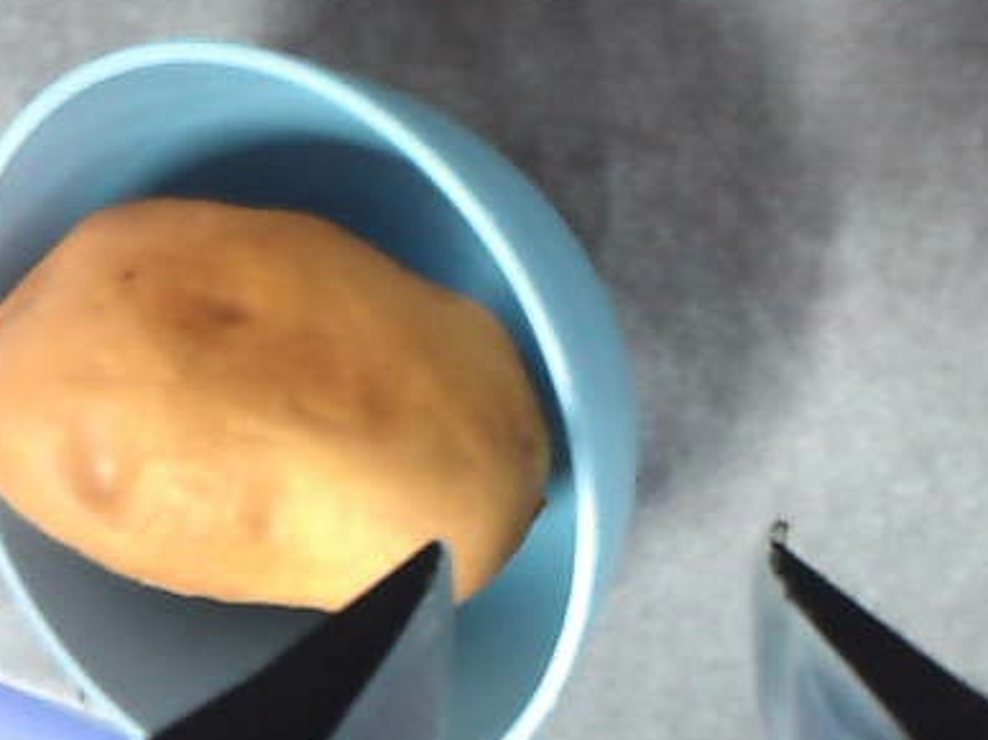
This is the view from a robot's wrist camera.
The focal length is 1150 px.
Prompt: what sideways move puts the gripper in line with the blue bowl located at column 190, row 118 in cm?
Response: Left: 6.9 cm

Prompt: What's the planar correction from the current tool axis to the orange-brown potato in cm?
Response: Left: 5.5 cm, up: 0.6 cm

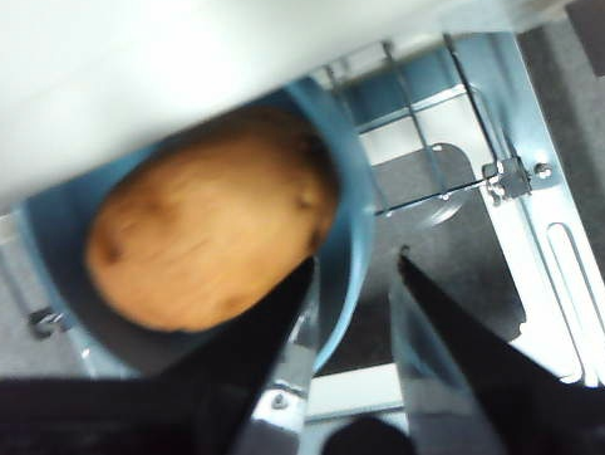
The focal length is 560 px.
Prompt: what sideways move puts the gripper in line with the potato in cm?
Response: Left: 3.9 cm

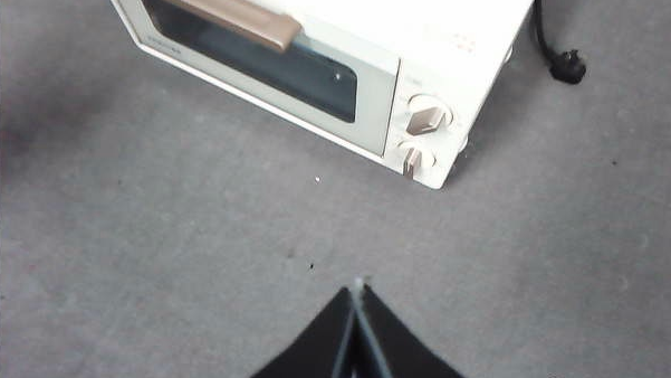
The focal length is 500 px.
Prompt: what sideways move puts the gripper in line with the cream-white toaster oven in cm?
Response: Right: 0.9 cm

